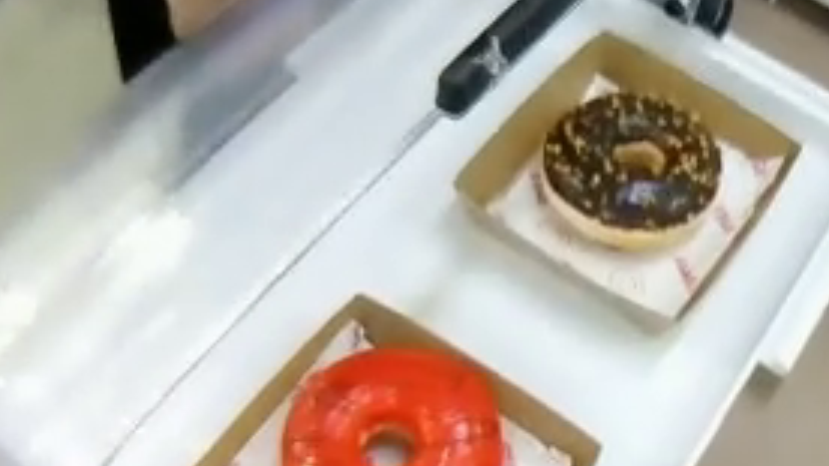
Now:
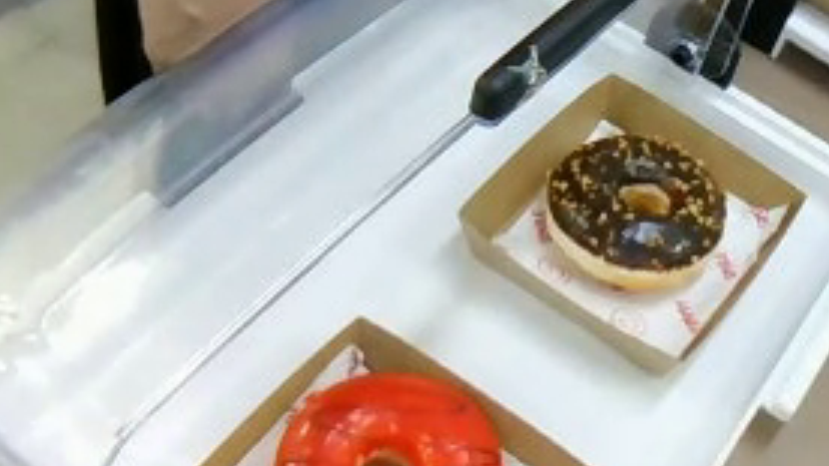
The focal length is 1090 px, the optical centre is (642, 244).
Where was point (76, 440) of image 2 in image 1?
[77, 446]
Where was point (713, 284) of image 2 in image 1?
[711, 238]
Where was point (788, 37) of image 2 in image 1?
out of view
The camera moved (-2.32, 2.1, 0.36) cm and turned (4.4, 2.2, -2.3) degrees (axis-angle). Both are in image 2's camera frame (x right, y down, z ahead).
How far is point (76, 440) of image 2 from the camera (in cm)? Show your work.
Match in image 1: (77, 446)
Lens distortion: too large to triangulate
Depth by eye ≈ 26.0 cm
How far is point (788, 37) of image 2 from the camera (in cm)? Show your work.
Match in image 1: out of view, so can't triangulate
Depth by eye ≈ 69.1 cm
